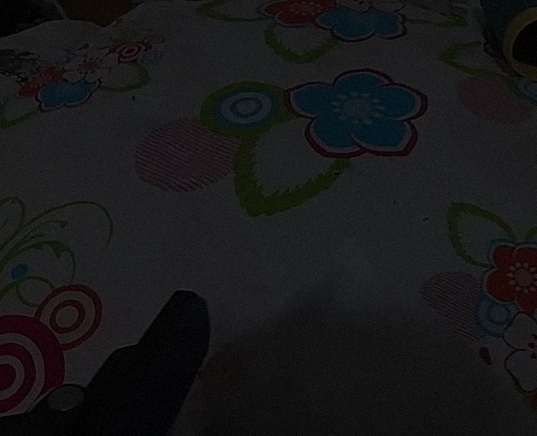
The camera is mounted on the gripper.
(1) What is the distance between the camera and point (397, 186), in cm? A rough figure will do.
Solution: 24
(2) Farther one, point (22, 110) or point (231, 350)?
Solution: point (22, 110)
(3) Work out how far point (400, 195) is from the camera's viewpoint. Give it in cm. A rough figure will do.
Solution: 24
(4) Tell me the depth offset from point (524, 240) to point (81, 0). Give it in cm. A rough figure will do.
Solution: 62
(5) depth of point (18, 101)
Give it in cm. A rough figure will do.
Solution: 30
